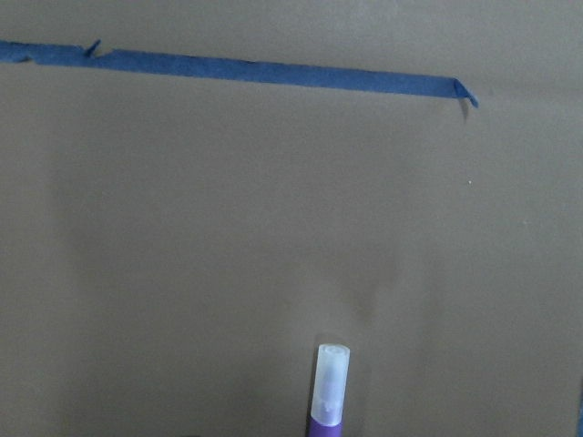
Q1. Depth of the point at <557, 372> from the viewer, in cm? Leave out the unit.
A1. 21.9

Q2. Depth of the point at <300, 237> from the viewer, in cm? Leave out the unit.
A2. 21.1

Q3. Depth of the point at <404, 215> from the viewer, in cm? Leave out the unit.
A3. 21.2

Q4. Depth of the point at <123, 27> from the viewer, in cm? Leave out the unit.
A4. 20.2

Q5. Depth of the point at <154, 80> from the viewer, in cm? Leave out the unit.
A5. 20.4

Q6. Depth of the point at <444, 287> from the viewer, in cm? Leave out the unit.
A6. 21.5

